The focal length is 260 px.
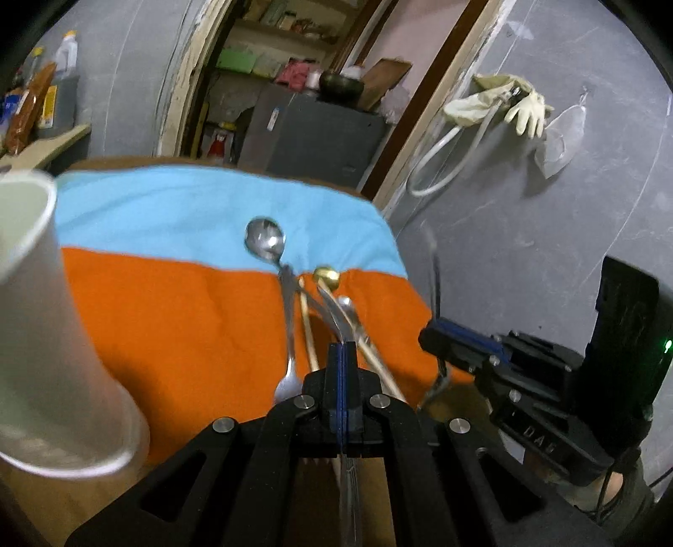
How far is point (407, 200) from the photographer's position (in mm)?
872

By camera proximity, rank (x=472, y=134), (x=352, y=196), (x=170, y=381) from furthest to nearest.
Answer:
(x=472, y=134) → (x=352, y=196) → (x=170, y=381)

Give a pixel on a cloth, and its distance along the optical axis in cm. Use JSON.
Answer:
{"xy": [189, 320], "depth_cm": 15.8}

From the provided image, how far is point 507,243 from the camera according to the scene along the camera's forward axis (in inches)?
24.11

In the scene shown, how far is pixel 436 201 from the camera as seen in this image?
830 mm

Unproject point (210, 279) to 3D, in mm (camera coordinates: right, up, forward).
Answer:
(-103, 4, 191)

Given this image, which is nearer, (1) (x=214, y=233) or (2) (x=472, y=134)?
(1) (x=214, y=233)

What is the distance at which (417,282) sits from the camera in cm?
90.9

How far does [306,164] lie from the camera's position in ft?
3.366

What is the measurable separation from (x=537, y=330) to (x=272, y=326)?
2.230ft

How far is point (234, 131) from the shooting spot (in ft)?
4.366

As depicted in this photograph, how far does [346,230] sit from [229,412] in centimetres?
25.0

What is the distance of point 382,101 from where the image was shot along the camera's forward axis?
37.72 inches

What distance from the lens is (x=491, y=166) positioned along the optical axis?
632 millimetres

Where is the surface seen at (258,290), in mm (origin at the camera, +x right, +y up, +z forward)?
(-66, -5, 209)

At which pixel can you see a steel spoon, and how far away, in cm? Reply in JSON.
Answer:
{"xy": [266, 241], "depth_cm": 24.0}

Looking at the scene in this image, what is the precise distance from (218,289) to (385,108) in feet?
3.704

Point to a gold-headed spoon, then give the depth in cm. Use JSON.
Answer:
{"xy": [326, 276], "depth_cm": 25.3}

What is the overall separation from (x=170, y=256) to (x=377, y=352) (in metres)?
0.194

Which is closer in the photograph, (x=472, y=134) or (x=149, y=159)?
(x=149, y=159)
